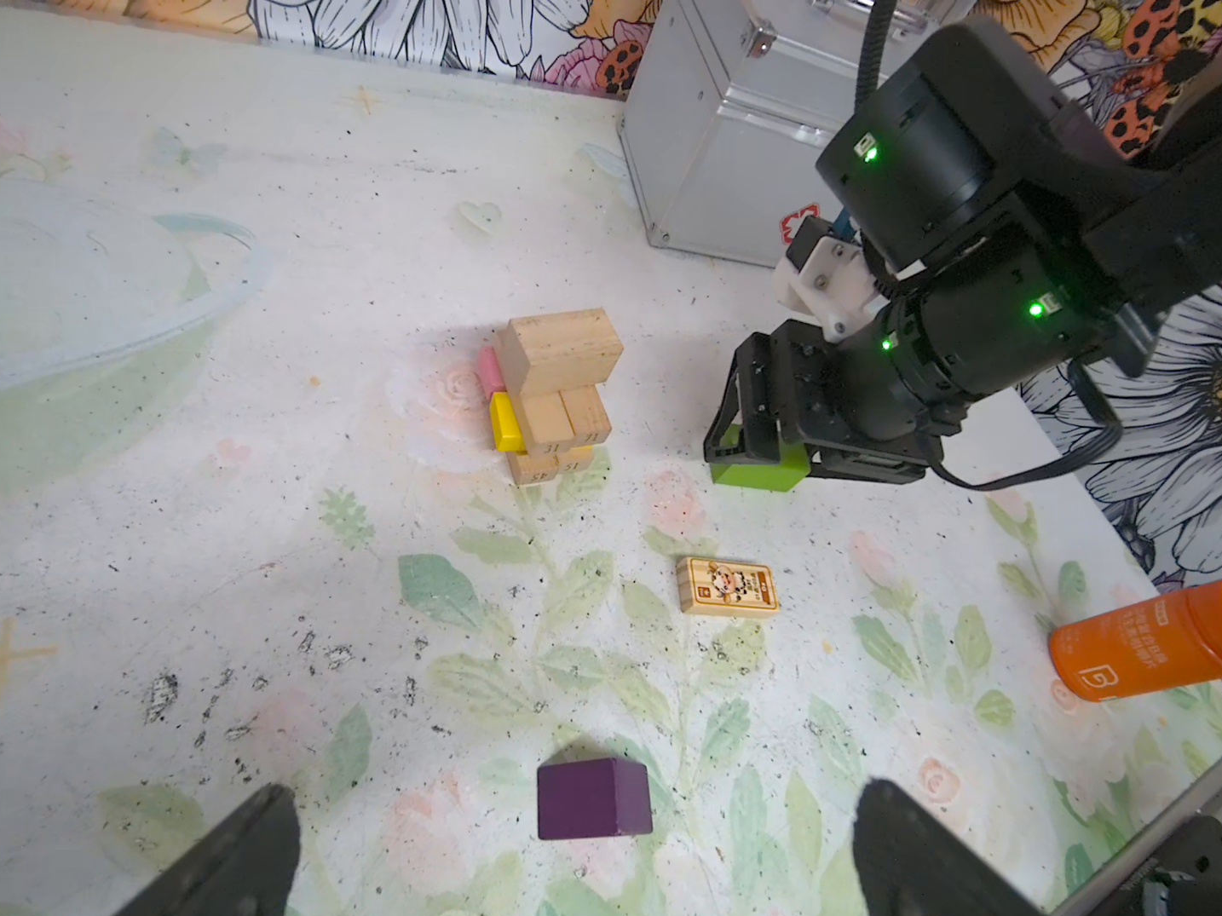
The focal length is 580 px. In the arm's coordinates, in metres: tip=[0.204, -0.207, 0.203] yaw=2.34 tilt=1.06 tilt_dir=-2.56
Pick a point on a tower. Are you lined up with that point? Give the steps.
Tower: at (552, 399)
Spot straight below the gripper: (431, 858)
Offset right in the picture ~ 0.035 m
Offset up in the picture ~ 0.208 m
Picture right, in the arm's axes = (cos(yaw), sin(yaw)) = (cos(2.34), sin(2.34)) = (-0.696, 0.718)
Picture up, in the arm's axes = (-sin(yaw), cos(yaw)) = (-0.718, -0.696)
Move = offset right * picture right + offset up * picture up = 0.035 * (-0.696, 0.718) + 0.208 * (-0.718, -0.696) = (-0.174, -0.120) m
Target = tip + move = (0.204, -0.207) + (-0.174, -0.120) = (0.030, -0.327) m
Length of the move = sqrt((-0.174)**2 + (-0.120)**2) = 0.211 m
Lined up (within 0.02 m)? 0.211 >= 0.02, so no
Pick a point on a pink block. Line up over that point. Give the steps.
Pink block: at (488, 369)
Spot straight below the gripper: (431, 858)
Offset right in the picture ~ -0.001 m
Offset up in the picture ~ 0.232 m
Picture right, in the arm's axes = (cos(yaw), sin(yaw)) = (cos(2.34), sin(2.34)) = (-0.696, 0.718)
Picture up, in the arm's axes = (-sin(yaw), cos(yaw)) = (-0.718, -0.696)
Move = offset right * picture right + offset up * picture up = -0.001 * (-0.696, 0.718) + 0.232 * (-0.718, -0.696) = (-0.166, -0.162) m
Target = tip + move = (0.204, -0.207) + (-0.166, -0.162) = (0.038, -0.369) m
Length of the move = sqrt((-0.166)**2 + (-0.162)**2) = 0.232 m
Lined up to begin with (within 0.02 m)? 0.232 >= 0.02, so no
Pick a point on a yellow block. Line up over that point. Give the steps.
Yellow block: at (508, 423)
Spot straight below the gripper: (431, 858)
Offset right in the picture ~ 0.014 m
Offset up in the picture ~ 0.200 m
Picture right, in the arm's axes = (cos(yaw), sin(yaw)) = (cos(2.34), sin(2.34)) = (-0.696, 0.718)
Picture up, in the arm's axes = (-sin(yaw), cos(yaw)) = (-0.718, -0.696)
Move = offset right * picture right + offset up * picture up = 0.014 * (-0.696, 0.718) + 0.200 * (-0.718, -0.696) = (-0.153, -0.129) m
Target = tip + move = (0.204, -0.207) + (-0.153, -0.129) = (0.051, -0.336) m
Length of the move = sqrt((-0.153)**2 + (-0.129)**2) = 0.200 m
Lined up to begin with (within 0.02 m)? 0.200 >= 0.02, so no
